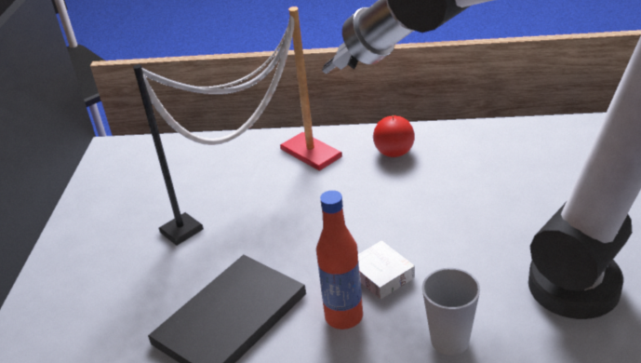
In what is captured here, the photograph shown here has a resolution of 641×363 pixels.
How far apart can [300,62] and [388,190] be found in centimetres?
28.7

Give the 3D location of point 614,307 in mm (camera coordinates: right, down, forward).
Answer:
(436, 187, 1096)

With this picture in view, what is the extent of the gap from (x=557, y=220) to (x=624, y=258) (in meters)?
0.207

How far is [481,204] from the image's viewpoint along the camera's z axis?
4.345 feet

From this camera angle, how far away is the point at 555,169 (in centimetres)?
138.4

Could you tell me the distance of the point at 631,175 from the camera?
934 mm

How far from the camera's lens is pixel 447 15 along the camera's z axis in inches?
39.97

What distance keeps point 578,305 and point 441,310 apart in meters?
0.224

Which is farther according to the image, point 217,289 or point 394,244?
point 394,244

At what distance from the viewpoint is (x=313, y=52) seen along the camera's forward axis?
1.630 m

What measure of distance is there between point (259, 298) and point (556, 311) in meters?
0.450

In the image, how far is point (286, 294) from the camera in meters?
1.159

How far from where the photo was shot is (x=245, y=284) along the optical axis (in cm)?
118.6

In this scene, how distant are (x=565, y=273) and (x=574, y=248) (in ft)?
0.175

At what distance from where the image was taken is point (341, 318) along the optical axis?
1.106 metres

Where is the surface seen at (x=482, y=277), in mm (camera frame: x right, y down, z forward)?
(258, 153, 1178)

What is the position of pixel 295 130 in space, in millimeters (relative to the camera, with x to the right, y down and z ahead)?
(-53, -108, 1577)

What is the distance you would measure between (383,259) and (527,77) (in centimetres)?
66.7

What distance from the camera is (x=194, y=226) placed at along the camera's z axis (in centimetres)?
132.6
